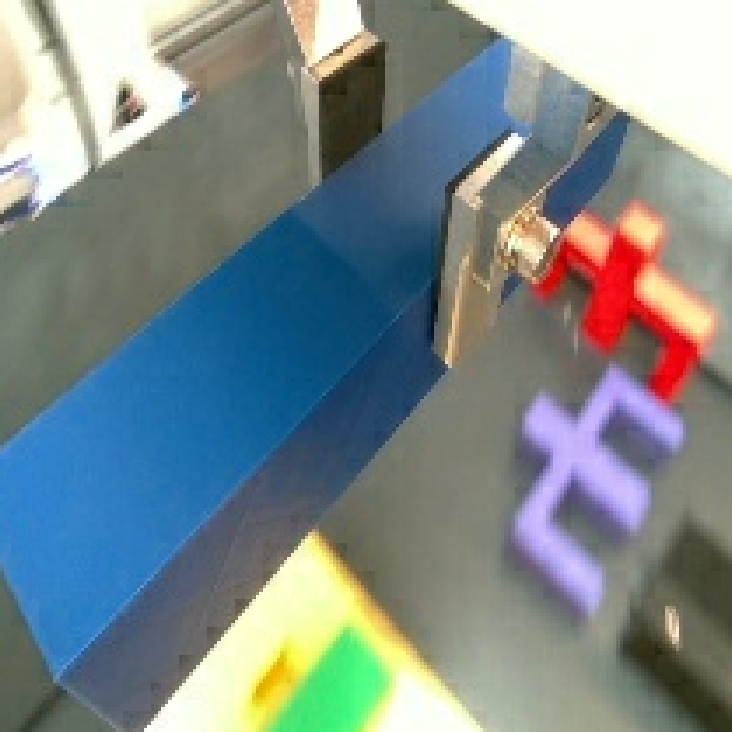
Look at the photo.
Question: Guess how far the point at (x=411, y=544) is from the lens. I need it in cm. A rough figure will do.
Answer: 42 centimetres

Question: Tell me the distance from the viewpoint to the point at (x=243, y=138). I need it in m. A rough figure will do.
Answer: 0.44 metres

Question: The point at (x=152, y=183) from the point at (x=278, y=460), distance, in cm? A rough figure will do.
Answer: 33 centimetres

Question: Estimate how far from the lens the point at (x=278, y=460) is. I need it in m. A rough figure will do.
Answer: 0.12 metres

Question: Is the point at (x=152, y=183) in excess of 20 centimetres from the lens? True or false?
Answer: true

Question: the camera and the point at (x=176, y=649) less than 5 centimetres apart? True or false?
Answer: false

